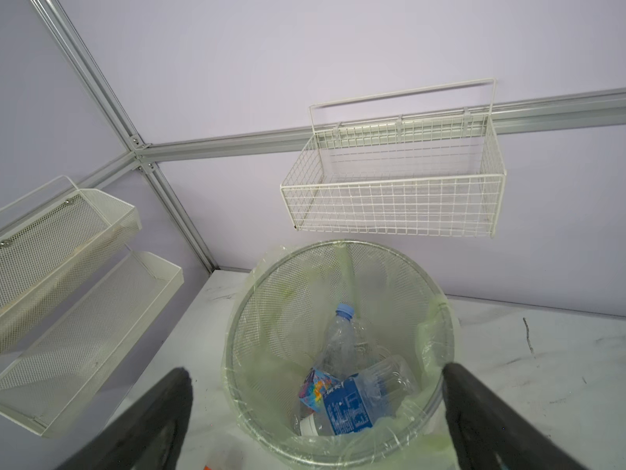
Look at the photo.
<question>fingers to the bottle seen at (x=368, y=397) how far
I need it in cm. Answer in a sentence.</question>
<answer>Measured at the fingertips, my distance to the bottle seen at (x=368, y=397) is 32.9 cm.</answer>
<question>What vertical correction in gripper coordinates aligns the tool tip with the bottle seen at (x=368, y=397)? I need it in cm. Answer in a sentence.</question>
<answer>For the arm to point straight at the bottle seen at (x=368, y=397), its up/down shift in the tool frame is 27.2 cm down.</answer>
